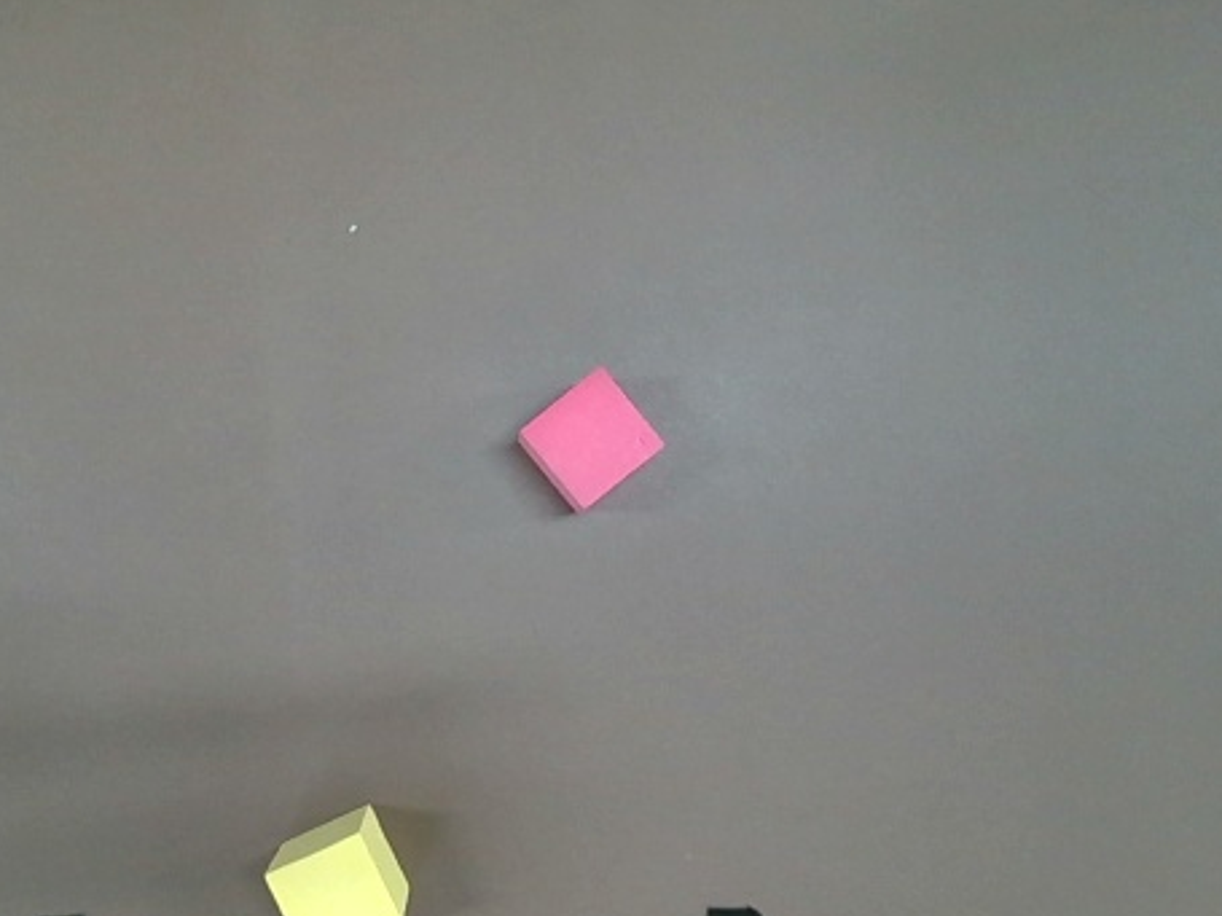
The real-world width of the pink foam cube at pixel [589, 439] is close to 6.2 centimeters.
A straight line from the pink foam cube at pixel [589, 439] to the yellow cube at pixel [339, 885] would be 29.4 centimeters long.
